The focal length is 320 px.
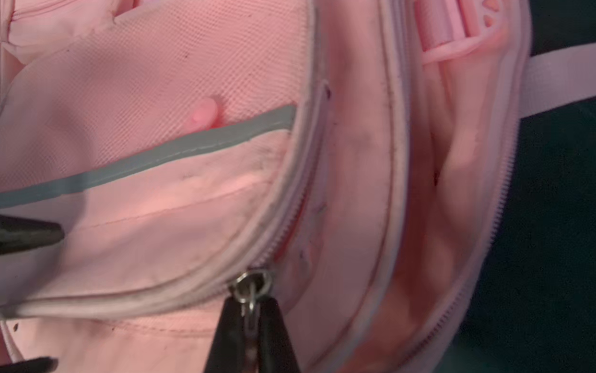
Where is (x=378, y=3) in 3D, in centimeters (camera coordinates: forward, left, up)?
(12.2, -2.9, 6.4)

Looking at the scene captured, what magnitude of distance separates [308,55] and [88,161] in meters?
0.102

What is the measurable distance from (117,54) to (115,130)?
0.130ft

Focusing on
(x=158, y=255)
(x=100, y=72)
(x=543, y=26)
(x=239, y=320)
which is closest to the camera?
(x=239, y=320)

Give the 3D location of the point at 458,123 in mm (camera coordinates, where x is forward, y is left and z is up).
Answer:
(143, -62, 25)

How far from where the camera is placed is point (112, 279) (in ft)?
0.354

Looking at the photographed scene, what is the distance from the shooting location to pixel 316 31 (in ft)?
0.368

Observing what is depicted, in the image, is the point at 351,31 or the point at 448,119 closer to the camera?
the point at 351,31

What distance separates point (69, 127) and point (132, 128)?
43mm

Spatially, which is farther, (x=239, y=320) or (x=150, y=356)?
(x=150, y=356)

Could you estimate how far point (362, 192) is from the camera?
12.4cm

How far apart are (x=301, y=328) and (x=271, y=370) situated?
0.144 feet

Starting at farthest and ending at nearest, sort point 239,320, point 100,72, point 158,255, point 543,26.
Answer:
1. point 543,26
2. point 100,72
3. point 158,255
4. point 239,320

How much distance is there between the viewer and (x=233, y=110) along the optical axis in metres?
0.112

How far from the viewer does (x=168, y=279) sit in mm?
103

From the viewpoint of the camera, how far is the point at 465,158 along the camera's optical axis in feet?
0.466

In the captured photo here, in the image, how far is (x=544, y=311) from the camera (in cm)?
16.8

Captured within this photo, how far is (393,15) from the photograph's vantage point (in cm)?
12.2

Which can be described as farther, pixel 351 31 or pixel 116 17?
pixel 116 17

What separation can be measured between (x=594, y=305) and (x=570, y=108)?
0.078 metres

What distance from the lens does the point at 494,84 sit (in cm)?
14.1

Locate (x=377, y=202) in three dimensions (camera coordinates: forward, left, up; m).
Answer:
(0.124, -0.027, -0.005)

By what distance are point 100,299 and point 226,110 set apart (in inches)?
3.01
